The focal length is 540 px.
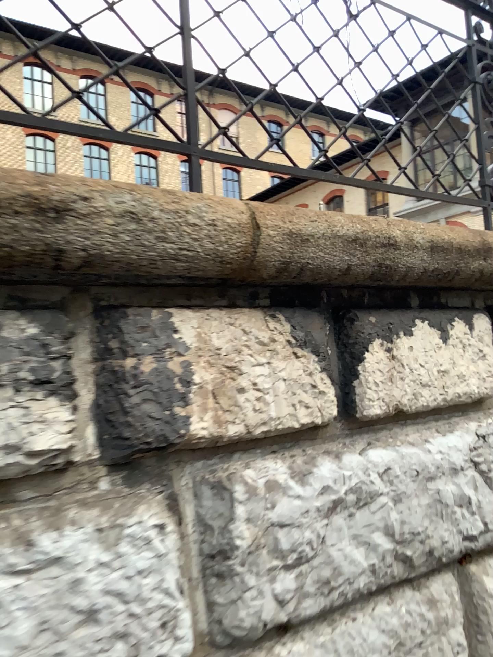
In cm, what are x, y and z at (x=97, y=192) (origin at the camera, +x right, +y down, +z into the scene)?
(-28, -25, 104)

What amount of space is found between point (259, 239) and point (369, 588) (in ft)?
3.20

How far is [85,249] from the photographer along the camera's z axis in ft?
3.42

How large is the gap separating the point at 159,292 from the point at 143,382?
9.3 inches

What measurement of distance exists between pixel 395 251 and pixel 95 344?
86 cm

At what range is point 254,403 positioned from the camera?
4.39ft

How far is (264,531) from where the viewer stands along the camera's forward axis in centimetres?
129

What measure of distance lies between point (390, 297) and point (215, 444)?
0.82 m

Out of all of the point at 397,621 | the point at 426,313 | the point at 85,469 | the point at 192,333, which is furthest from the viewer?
the point at 426,313

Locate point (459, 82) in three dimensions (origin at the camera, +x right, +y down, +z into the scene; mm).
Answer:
(842, -941, 2137)

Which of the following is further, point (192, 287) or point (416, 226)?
point (416, 226)

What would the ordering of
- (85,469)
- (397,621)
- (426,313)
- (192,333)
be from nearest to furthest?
(85,469) < (192,333) < (397,621) < (426,313)

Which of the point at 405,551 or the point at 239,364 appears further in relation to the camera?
the point at 405,551

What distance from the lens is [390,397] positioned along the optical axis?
1.64m

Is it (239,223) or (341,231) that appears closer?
(239,223)

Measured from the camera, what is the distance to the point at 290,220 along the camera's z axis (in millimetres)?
1295

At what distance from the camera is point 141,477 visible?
4.02 ft

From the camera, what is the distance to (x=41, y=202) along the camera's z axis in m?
0.99

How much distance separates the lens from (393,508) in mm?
1517

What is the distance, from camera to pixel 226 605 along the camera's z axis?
1.25m

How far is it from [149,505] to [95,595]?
0.20m

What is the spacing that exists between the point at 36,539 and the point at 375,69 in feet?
5.79

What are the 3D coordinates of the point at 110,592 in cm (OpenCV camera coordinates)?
(-27, 53, 107)
